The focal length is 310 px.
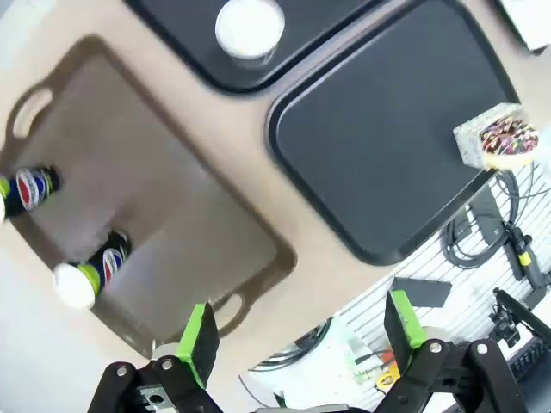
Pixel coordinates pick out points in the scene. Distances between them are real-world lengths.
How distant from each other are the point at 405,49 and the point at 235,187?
0.269 meters

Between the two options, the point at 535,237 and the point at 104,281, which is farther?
the point at 535,237

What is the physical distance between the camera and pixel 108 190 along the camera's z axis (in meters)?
0.345

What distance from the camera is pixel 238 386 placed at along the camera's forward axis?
24.16 inches

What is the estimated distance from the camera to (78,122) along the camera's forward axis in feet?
1.028

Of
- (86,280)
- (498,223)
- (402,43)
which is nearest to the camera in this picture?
(86,280)

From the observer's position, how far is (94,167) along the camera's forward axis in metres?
0.334

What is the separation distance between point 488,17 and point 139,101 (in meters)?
0.486

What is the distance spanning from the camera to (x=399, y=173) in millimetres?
372

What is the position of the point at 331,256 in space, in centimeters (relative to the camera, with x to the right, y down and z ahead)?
(6.6, 4.6, 40.4)

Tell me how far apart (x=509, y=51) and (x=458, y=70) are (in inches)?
4.65

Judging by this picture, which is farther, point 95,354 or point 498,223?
point 498,223

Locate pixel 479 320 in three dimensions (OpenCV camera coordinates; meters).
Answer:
(0.526, 0.262, 0.685)

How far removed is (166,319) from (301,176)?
27.7 centimetres

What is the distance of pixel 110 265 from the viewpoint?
304 mm

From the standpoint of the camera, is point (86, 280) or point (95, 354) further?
point (95, 354)

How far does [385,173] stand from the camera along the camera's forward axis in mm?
371

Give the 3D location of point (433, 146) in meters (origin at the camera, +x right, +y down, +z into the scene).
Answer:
(0.198, -0.098, 0.364)

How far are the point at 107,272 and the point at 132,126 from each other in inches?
6.62

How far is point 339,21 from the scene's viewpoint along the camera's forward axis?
11.96 inches

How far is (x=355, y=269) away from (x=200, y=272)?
20.8 cm

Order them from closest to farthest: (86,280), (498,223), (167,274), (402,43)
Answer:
(86,280) < (402,43) < (167,274) < (498,223)

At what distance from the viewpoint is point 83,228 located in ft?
1.174
